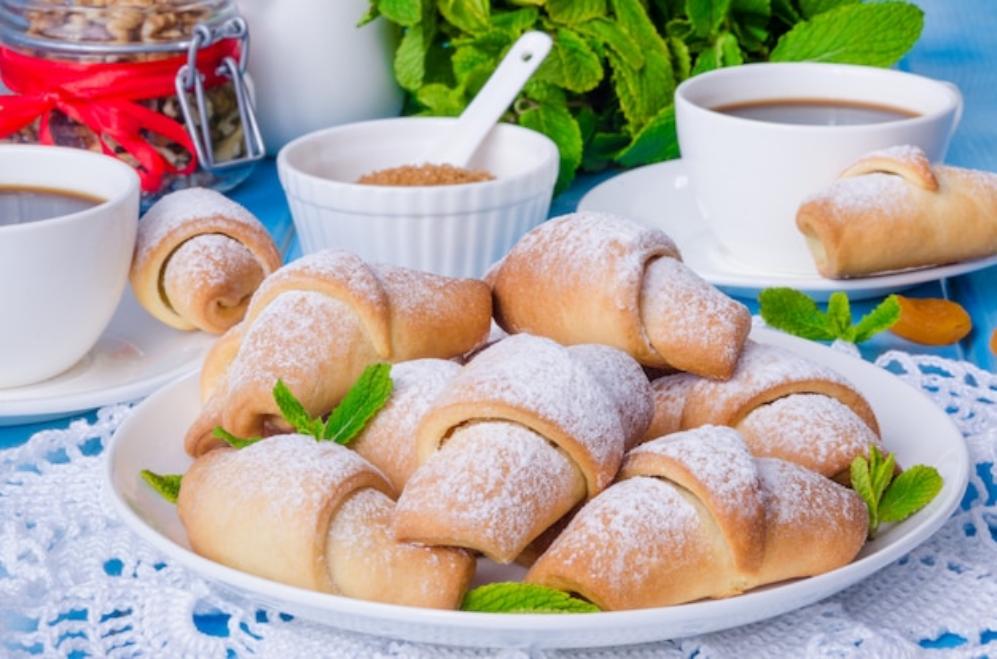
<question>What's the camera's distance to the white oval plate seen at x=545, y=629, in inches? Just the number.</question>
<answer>21.8</answer>
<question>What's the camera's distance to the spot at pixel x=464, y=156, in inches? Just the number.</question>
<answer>36.4</answer>
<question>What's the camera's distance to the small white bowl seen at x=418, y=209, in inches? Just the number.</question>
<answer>33.5</answer>
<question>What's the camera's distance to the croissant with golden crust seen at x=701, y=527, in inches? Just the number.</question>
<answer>23.2</answer>
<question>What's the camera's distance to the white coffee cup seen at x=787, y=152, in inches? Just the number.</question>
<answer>33.1</answer>
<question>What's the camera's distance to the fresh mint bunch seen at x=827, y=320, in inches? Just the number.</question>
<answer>31.0</answer>
